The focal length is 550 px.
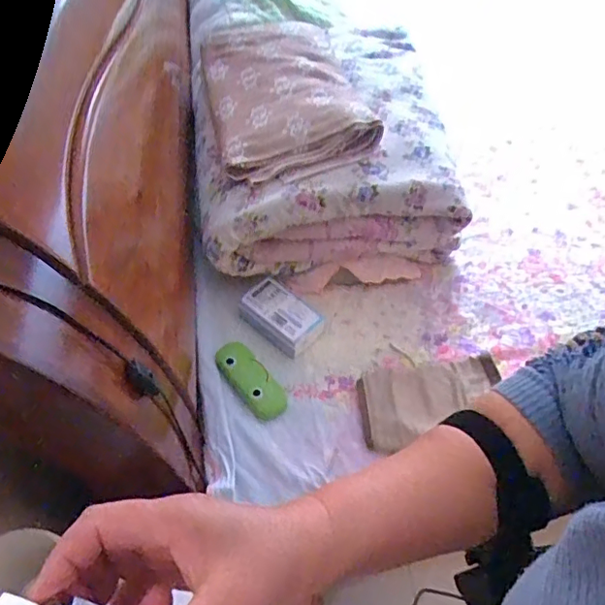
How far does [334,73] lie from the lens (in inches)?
43.64

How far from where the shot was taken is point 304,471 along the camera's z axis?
873 mm

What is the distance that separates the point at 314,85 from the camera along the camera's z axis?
105.3 cm

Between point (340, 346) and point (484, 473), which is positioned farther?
point (340, 346)

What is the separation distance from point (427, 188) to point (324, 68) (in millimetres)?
348

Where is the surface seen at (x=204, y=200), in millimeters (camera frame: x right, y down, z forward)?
(-188, -195, 1046)

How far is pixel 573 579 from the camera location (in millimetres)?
217

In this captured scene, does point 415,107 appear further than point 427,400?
Yes

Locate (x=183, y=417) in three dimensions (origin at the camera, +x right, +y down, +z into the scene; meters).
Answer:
(-0.177, 0.172, 0.819)

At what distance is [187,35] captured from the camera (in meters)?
1.401

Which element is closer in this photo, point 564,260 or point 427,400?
point 427,400

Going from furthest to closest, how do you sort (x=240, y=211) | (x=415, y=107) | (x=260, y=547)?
(x=415, y=107), (x=240, y=211), (x=260, y=547)

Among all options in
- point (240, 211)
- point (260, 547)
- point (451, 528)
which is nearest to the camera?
point (260, 547)

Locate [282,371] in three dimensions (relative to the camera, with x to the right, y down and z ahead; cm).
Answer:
(-3.6, 12.6, 99.9)

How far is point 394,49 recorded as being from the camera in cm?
127.8

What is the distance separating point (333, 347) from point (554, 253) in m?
0.548

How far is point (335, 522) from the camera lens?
0.967ft

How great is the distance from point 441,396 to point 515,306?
11.38 inches

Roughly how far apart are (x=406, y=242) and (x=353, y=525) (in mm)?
815

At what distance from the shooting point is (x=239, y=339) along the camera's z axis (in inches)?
39.82

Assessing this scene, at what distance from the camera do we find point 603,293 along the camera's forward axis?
1106 mm

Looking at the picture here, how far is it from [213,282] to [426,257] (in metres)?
0.437

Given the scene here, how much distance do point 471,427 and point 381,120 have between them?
0.738 m
